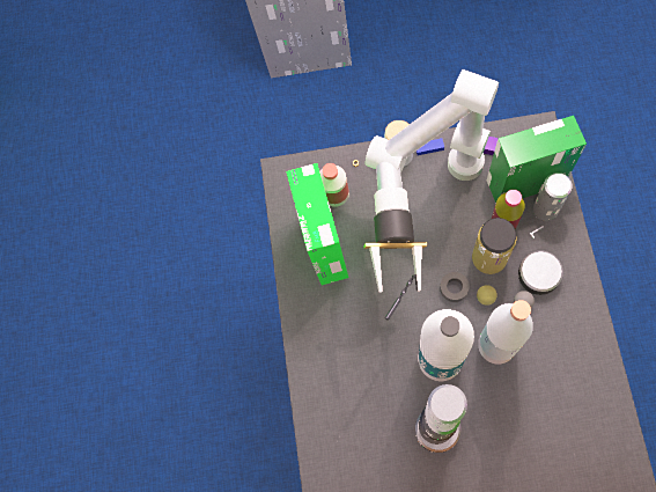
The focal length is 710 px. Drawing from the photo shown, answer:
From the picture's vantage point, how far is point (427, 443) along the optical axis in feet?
4.283

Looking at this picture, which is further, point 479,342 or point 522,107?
point 522,107

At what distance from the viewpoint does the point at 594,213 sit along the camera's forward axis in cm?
223.4

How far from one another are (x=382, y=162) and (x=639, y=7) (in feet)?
5.554

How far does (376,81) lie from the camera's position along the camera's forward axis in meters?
2.462

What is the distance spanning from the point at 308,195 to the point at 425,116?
24.8cm

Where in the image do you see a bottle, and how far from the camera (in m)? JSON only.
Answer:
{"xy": [444, 344], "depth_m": 1.125}

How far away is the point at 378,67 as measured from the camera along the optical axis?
8.131 feet

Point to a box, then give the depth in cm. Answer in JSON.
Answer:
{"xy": [317, 224], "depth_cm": 125.8}

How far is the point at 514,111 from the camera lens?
2.375 m

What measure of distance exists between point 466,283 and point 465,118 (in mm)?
346

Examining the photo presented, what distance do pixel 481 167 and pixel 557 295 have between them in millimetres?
307

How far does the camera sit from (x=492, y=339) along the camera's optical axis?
1.222 metres

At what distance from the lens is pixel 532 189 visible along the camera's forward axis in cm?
143.8

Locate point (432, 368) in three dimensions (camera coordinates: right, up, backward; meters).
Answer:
(0.186, -0.219, -1.262)

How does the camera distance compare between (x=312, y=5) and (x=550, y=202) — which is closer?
(x=550, y=202)

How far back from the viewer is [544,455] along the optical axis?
4.296ft

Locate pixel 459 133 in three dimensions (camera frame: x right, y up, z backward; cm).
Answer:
(25.2, 21.5, -135.4)

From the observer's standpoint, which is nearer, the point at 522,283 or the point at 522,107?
the point at 522,283

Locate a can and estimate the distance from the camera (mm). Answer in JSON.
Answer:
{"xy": [446, 408], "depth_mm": 945}
